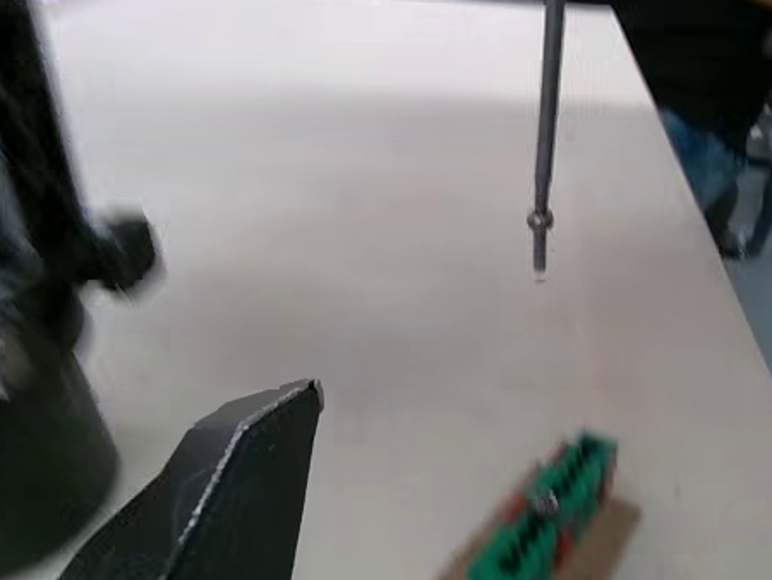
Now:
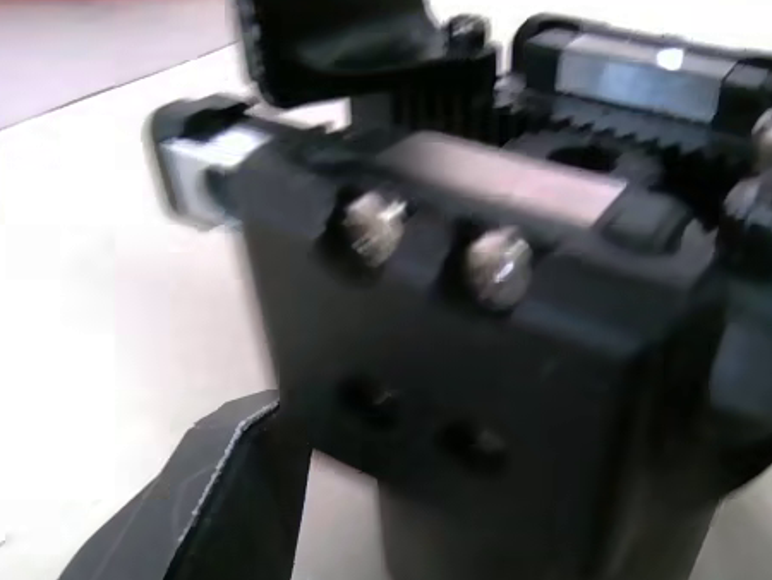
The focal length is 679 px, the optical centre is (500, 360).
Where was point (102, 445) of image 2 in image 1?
out of view
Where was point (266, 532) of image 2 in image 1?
on the gripper
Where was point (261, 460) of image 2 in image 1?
on the gripper
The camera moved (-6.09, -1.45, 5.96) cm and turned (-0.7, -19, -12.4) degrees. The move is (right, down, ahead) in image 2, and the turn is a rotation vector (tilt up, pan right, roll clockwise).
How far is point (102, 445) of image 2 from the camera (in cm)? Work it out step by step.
Same point in image 1: out of view, so can't triangulate
Depth by eye: about 11.2 cm
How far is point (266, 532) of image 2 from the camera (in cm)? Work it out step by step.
Same point in image 1: it moves with the camera, so can't triangulate
Depth by eye: about 8.0 cm
